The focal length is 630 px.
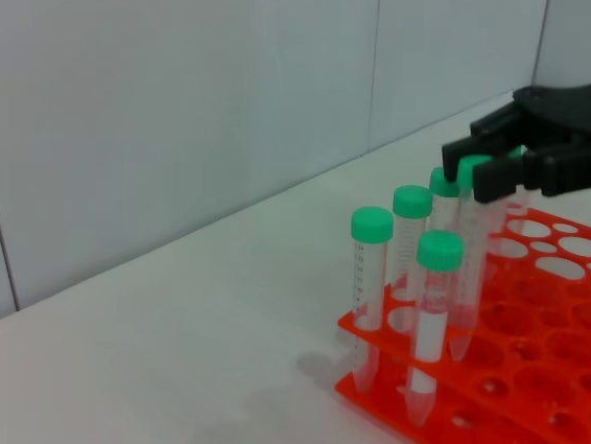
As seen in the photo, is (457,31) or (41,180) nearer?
(41,180)

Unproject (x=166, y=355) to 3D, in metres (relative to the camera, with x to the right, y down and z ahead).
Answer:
(-0.080, 0.083, 0.394)

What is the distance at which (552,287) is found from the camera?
0.391m

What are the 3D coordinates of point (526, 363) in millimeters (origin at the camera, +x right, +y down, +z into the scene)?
(118, 72, 328)

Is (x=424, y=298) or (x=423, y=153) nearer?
(x=424, y=298)

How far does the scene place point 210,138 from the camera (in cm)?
51.0

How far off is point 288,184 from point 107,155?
0.200 meters

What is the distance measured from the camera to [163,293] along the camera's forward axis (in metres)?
0.451

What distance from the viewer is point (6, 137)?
39.1 cm

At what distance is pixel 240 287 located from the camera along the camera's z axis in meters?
0.459

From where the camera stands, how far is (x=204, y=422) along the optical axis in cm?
34.8

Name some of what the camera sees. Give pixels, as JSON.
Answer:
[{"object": "clear test tube", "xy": [471, 234]}]

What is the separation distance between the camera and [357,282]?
33.0 centimetres

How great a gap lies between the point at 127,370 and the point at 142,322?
0.045 metres

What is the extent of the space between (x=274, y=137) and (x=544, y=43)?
0.505 meters

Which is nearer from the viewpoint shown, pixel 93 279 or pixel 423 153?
pixel 93 279

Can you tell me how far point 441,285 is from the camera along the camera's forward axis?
0.299 meters

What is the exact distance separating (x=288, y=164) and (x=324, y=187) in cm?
4.2
